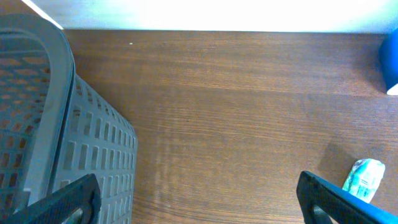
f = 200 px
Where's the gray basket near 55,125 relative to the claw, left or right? Left.
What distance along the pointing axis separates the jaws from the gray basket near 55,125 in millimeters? 71 mm.
